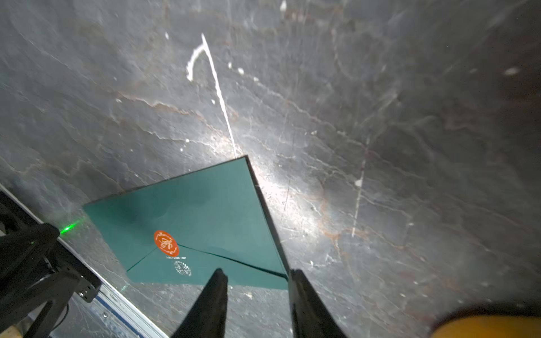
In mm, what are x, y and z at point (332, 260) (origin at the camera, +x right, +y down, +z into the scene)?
(50, 59, 131)

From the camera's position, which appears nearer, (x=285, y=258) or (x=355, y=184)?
(x=355, y=184)

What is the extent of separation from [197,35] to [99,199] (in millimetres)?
189

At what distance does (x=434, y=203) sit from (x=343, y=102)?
6.9cm

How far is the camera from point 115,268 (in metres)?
0.25

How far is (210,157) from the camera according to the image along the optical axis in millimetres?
132

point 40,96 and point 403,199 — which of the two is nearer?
point 403,199

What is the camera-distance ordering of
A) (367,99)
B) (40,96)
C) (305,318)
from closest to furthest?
1. (305,318)
2. (367,99)
3. (40,96)

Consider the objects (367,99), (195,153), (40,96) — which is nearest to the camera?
(367,99)

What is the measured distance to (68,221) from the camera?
240mm

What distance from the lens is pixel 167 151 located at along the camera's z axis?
5.63 inches

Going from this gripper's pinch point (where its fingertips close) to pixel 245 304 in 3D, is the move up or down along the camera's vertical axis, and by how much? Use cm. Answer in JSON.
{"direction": "down", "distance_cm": 7.0}

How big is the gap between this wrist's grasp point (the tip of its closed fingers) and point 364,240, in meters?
0.07

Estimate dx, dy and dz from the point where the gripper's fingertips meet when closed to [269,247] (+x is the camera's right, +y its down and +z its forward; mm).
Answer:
(6, 5, 50)

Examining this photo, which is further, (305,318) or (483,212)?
(483,212)

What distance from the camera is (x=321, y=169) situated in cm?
11.0

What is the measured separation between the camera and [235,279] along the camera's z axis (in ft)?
0.57

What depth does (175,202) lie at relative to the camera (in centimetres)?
16.1

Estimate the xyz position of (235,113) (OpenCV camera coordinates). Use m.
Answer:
(-0.015, -0.032, 0.114)

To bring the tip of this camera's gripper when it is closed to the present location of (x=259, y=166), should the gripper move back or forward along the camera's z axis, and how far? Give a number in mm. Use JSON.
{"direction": "forward", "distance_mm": 27}

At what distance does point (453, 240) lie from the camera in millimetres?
101

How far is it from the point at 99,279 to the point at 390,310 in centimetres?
36.2

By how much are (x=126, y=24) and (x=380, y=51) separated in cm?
14.2

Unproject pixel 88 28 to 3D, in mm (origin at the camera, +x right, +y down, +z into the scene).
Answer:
(-114, -87, 125)

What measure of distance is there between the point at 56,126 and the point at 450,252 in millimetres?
313

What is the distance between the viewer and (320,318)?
0.06 m

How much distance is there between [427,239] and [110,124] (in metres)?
0.23
